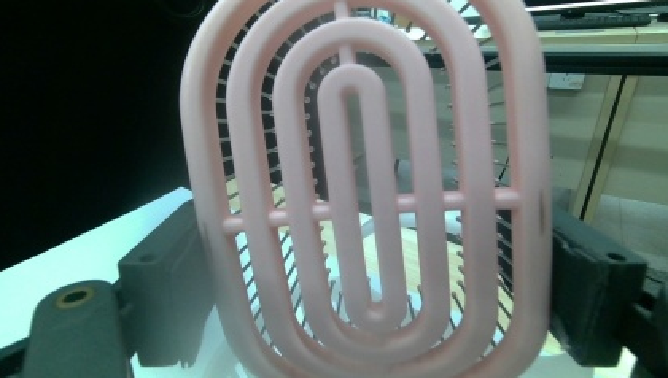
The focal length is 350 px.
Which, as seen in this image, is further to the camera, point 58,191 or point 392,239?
point 58,191

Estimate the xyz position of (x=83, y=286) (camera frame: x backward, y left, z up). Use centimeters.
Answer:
(-6.2, 4.6, -1.8)

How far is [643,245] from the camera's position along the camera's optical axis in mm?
1120

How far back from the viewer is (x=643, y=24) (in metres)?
1.022

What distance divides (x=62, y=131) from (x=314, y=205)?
1.256 metres

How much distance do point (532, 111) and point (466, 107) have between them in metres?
0.013

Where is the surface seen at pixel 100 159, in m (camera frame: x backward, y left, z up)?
(-1.115, 0.760, 0.096)

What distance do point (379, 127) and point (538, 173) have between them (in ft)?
0.109

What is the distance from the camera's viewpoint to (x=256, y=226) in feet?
0.245

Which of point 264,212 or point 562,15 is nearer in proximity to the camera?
point 264,212

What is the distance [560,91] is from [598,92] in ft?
0.316

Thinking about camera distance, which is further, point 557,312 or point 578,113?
point 578,113

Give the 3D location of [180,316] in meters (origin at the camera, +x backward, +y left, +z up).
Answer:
(-0.070, 0.031, -0.026)

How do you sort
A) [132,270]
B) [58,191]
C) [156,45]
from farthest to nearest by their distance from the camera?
[156,45]
[58,191]
[132,270]

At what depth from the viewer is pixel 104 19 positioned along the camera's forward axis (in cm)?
105.0

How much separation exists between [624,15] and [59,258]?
64.51 inches

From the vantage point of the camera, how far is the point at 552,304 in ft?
0.249

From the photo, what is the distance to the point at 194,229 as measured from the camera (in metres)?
0.077

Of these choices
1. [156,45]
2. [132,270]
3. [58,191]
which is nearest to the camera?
[132,270]

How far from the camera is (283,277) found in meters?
0.077

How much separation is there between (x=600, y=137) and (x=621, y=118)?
7.2cm

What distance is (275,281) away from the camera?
7.6 centimetres

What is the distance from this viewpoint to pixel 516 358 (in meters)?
0.075
